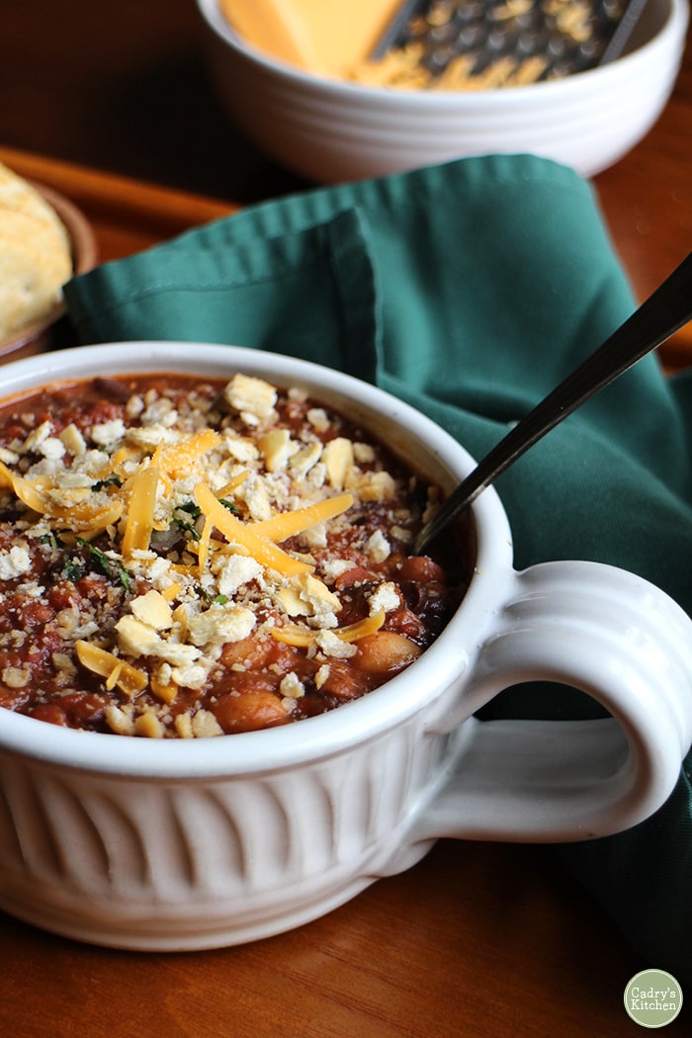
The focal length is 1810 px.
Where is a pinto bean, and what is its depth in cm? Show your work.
Location: (249, 712)
Edges: (214, 713), (286, 711)
Size in the image = √((286 - 214)² + (713 - 711)²) = 72 px
True size ≈ 1.4 cm
Depth = focal length × true size / size in the image = 1810 × 1.4 / 72 = 35.2 cm
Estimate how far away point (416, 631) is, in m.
0.379
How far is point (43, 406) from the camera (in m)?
0.436
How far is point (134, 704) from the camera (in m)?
0.357
